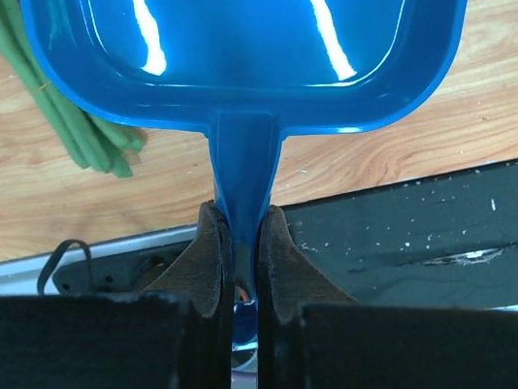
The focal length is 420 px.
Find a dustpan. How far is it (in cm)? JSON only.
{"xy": [251, 36], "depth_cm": 13.0}
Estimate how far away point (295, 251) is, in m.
0.100
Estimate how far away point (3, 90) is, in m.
0.284
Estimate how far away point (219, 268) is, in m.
0.088
